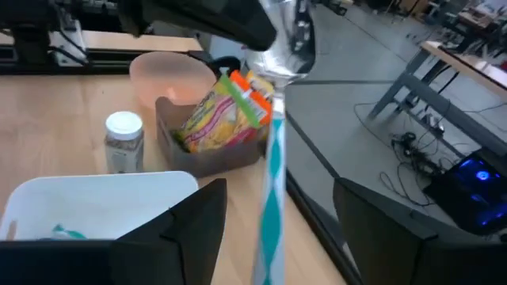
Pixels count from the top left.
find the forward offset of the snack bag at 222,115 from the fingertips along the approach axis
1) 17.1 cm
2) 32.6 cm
2
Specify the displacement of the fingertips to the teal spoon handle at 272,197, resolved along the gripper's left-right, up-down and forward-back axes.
0.3 cm to the left, 0.3 cm down, 0.3 cm back
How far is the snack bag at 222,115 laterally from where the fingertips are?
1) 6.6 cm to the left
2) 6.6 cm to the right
1
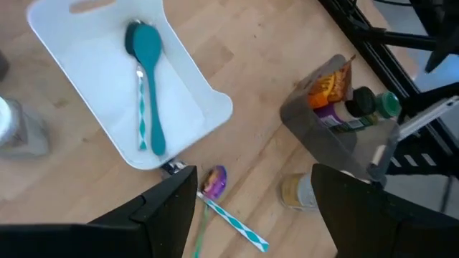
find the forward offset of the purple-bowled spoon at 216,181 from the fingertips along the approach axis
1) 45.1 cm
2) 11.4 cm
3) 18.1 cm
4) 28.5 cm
3
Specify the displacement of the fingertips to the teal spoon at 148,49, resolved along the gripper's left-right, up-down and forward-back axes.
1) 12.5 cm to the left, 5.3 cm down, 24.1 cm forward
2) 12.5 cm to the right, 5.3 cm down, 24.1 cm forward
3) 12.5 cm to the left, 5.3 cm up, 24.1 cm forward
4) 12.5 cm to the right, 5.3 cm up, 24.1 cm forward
3
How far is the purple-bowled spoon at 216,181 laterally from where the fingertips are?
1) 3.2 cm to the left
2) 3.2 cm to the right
1
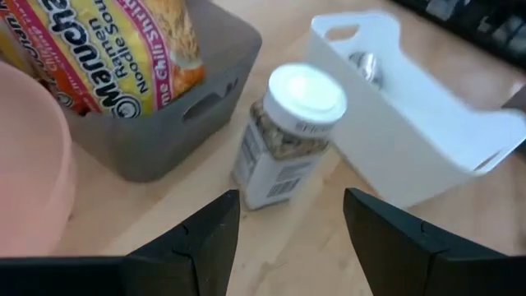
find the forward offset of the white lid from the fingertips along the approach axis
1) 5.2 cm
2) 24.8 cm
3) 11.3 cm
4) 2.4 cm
1
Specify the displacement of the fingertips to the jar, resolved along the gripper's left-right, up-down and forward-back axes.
0.0 cm to the left, 0.9 cm up, 4.6 cm forward
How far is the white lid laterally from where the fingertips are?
1.3 cm to the right
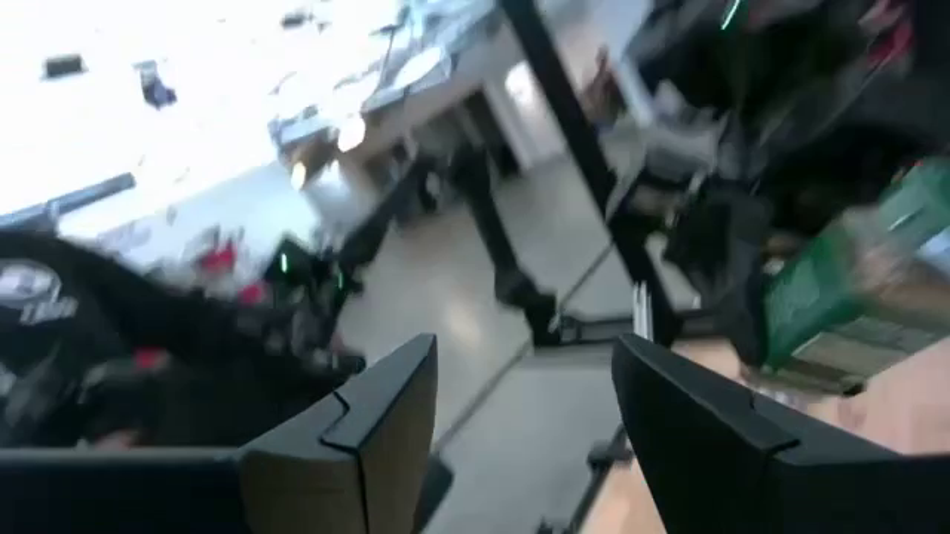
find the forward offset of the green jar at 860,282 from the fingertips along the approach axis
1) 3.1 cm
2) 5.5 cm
2
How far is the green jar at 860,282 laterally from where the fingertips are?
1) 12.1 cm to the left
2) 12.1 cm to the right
2
